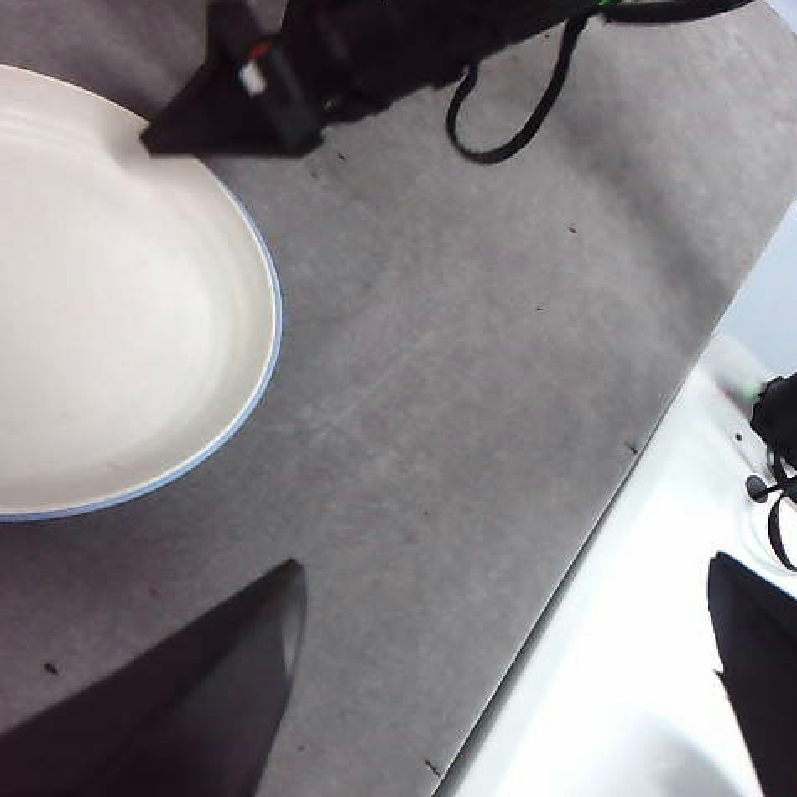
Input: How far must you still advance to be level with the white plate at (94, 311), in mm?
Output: 217
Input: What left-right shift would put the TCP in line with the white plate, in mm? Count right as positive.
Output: -179
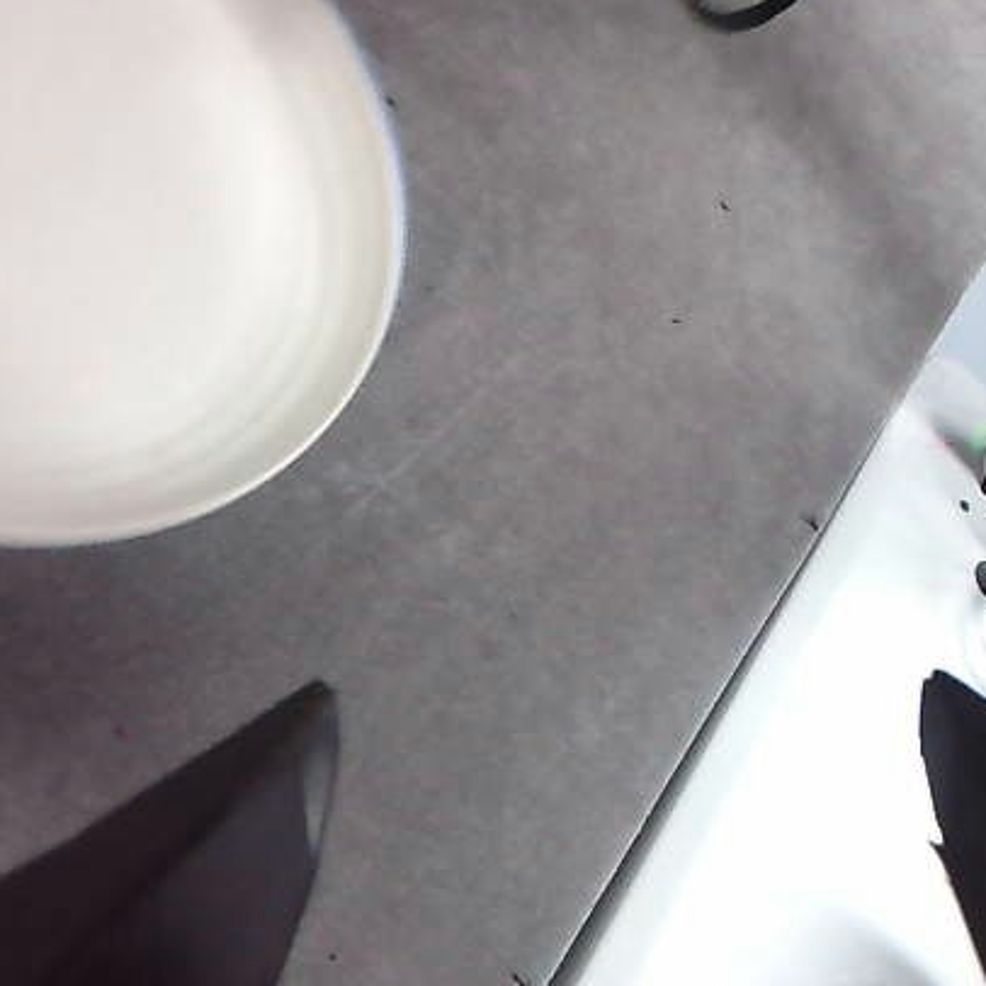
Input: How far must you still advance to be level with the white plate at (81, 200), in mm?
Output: 215
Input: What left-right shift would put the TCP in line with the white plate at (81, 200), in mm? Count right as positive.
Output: -158
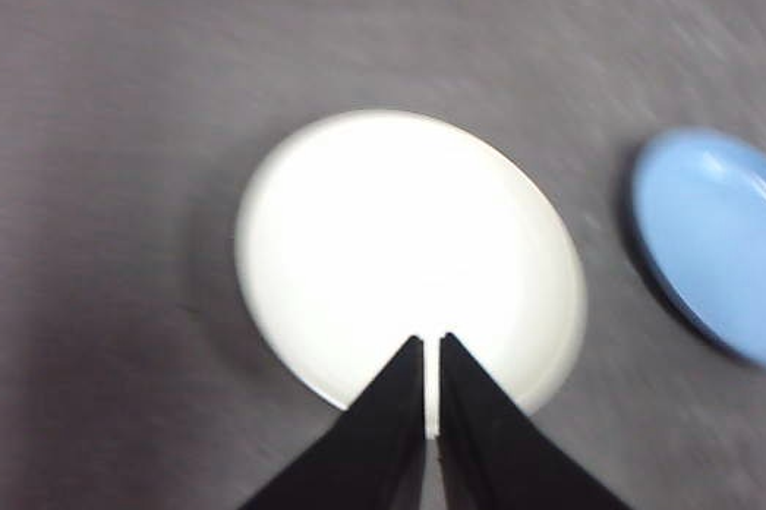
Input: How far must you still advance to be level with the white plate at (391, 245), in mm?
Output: 261
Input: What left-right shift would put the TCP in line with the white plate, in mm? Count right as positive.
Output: -26
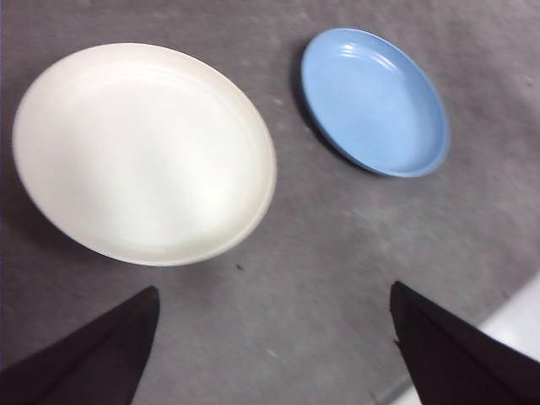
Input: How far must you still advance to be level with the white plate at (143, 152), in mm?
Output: 223
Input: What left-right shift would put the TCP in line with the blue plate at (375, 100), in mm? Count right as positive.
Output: 122
